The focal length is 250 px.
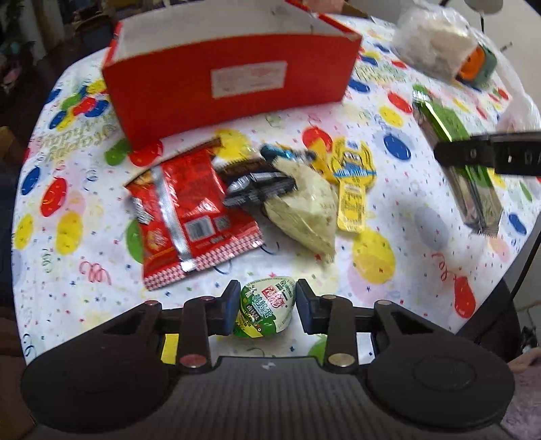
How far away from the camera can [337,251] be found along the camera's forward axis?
21.2cm

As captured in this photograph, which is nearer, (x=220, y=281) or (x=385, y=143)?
(x=220, y=281)

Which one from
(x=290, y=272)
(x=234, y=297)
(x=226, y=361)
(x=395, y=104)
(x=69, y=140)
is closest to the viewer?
(x=226, y=361)

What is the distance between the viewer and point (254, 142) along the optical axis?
0.865 ft

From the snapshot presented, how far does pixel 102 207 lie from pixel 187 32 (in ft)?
1.040

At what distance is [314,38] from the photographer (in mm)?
206

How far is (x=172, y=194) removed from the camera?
7.46 inches

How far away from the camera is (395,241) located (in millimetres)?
221

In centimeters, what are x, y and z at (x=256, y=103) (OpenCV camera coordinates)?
(-1.3, -14.1, 26.8)

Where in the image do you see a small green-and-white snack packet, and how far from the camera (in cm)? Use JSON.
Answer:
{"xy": [262, 313], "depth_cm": 13.5}

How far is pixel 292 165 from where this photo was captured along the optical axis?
0.692 feet

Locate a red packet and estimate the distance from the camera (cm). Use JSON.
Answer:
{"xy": [189, 217], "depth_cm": 18.7}

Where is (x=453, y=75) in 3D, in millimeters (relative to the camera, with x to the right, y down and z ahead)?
(482, -390, 434)

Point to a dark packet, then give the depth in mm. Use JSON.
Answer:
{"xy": [256, 186], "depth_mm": 186}

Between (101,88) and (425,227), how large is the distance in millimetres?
516

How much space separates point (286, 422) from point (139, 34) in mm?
463

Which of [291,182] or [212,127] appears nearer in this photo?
[291,182]

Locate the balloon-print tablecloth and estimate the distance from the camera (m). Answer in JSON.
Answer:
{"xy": [389, 257], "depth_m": 0.213}

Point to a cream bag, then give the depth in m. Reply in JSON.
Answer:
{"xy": [304, 209], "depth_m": 0.174}

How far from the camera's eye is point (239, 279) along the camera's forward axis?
7.64 inches

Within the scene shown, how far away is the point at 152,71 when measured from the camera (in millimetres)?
180

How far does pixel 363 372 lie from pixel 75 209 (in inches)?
10.99
